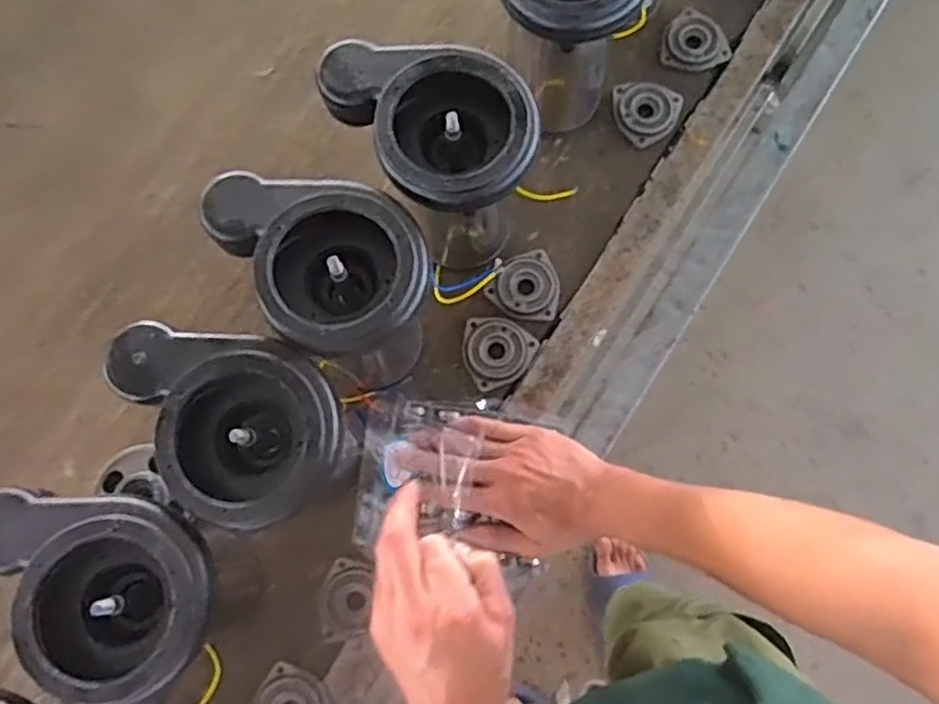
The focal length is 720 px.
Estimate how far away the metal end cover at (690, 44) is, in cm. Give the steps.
Opposite edges: (659, 49), (732, 49)
Physical size ≈ 7.4 cm
Size in pixels = 732 - 659 = 73 px
Depth = focal length · physical size / size in pixels = 720 · 7.4 / 73 = 73.0 cm
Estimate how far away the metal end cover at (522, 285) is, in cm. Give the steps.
Opposite edges: (483, 291), (560, 291)
Physical size ≈ 7.2 cm
Size in pixels = 560 - 483 = 77 px
Depth = focal length · physical size / size in pixels = 720 · 7.2 / 77 = 67.3 cm
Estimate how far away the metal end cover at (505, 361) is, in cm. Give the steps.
Opposite edges: (500, 316), (500, 396)
Physical size ≈ 7.4 cm
Size in pixels = 396 - 316 = 80 px
Depth = focal length · physical size / size in pixels = 720 · 7.4 / 80 = 66.6 cm
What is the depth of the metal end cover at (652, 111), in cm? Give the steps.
Opposite edges: (611, 111), (682, 111)
Physical size ≈ 7.0 cm
Size in pixels = 682 - 611 = 71 px
Depth = focal length · physical size / size in pixels = 720 · 7.0 / 71 = 71.0 cm
